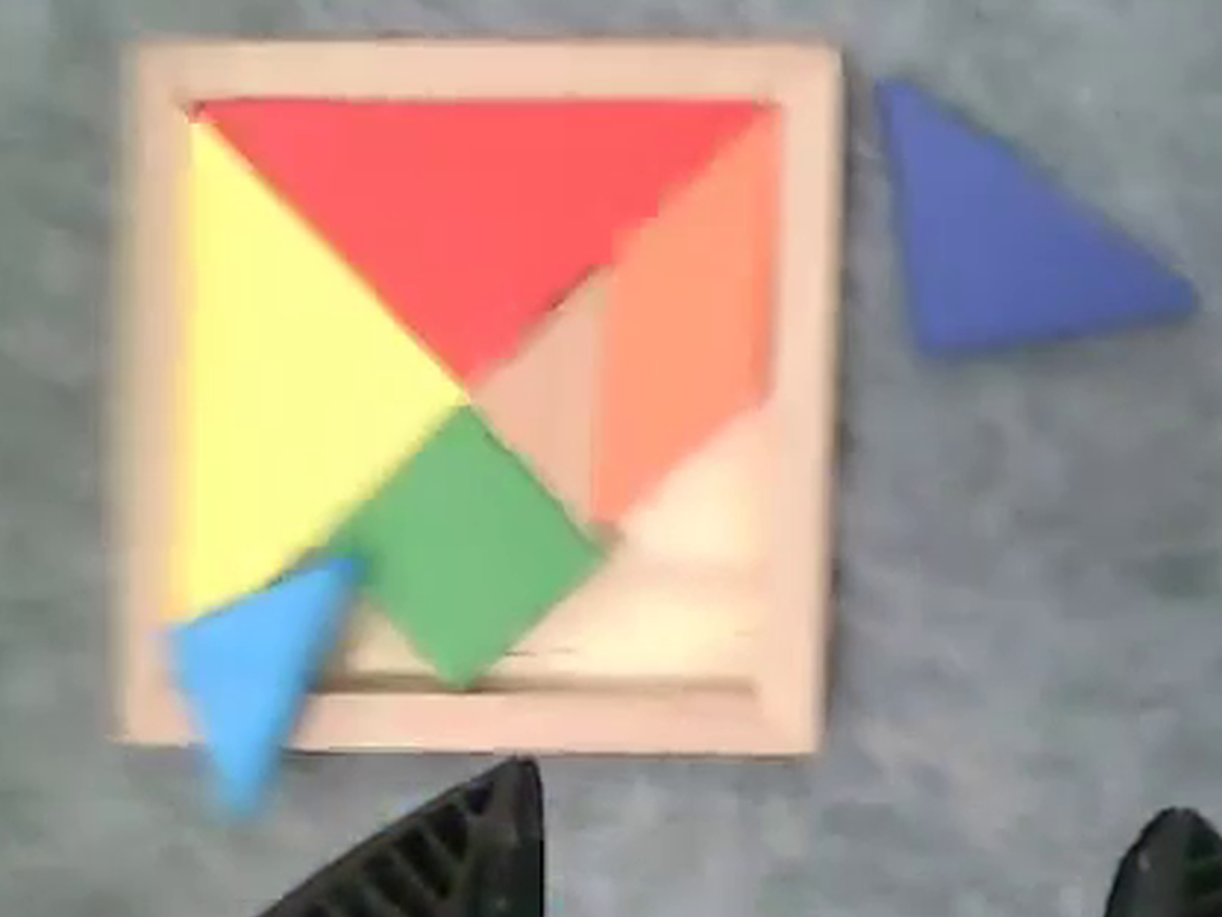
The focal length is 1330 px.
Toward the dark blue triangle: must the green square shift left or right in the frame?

Right.

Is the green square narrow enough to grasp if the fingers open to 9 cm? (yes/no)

Yes.

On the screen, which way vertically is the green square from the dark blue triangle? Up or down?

Down.

